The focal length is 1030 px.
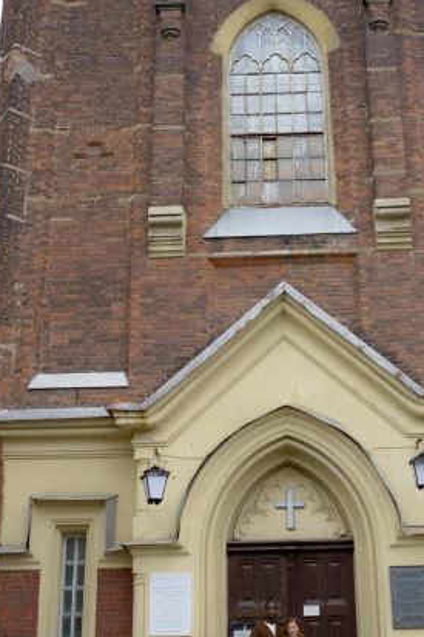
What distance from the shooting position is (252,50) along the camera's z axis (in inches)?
649

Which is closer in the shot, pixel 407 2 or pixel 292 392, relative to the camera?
pixel 292 392

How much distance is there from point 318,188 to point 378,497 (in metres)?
5.06

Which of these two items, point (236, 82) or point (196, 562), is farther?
point (236, 82)

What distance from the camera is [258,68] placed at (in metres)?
16.3

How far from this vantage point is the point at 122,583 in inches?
521

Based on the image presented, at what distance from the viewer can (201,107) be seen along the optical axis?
15.8 m

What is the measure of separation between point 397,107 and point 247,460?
5.79 m

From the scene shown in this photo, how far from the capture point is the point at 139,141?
620 inches

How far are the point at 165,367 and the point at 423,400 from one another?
3.55 m

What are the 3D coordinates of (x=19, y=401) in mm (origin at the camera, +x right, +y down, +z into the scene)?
(-2625, 1135, 14207)

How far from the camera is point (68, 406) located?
1412 cm

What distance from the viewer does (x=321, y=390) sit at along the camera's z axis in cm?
1313

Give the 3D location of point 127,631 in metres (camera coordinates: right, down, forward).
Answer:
(-1.06, 3.91, 12.97)

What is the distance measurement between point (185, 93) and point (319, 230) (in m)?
3.08

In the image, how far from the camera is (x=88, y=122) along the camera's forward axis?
1614cm

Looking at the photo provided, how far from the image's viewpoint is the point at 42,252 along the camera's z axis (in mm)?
15262

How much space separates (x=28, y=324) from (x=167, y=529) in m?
3.83

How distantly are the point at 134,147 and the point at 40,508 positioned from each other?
5.64 m

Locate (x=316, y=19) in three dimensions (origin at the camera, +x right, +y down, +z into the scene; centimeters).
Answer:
(167, -476, 1626)
